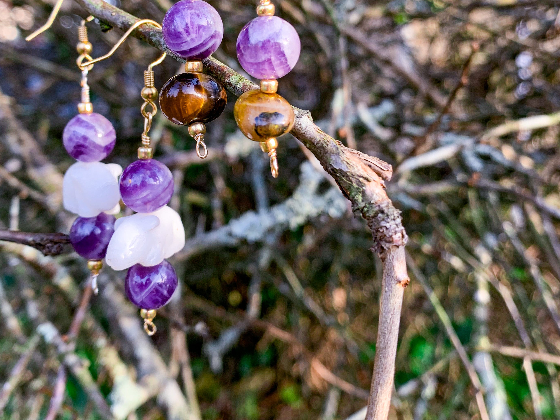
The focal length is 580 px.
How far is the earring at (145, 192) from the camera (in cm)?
10.3
